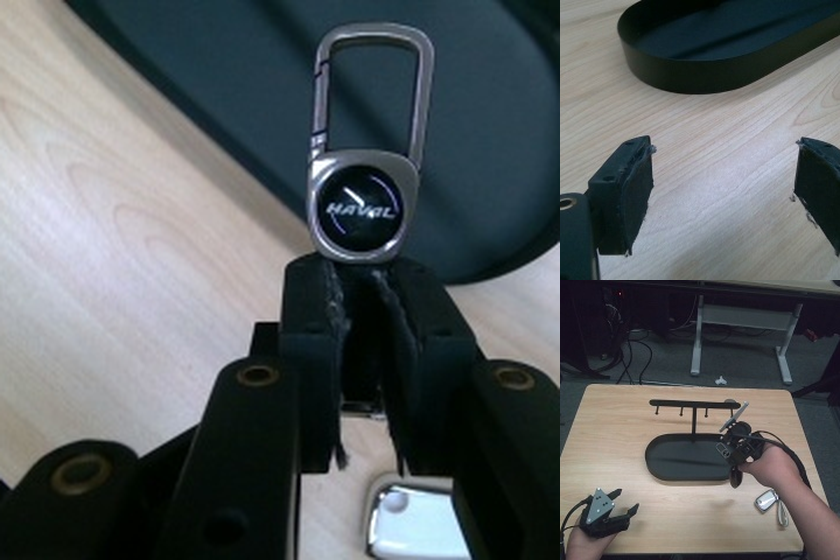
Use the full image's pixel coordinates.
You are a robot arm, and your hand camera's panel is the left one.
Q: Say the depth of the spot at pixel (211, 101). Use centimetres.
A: ~24.4 cm
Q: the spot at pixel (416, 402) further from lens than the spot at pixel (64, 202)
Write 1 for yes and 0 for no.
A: 0
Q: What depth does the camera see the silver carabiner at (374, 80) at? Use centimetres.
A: ~23.9 cm
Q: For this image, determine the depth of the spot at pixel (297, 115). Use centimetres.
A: ~24.2 cm
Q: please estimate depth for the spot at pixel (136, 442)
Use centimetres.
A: ~25.4 cm
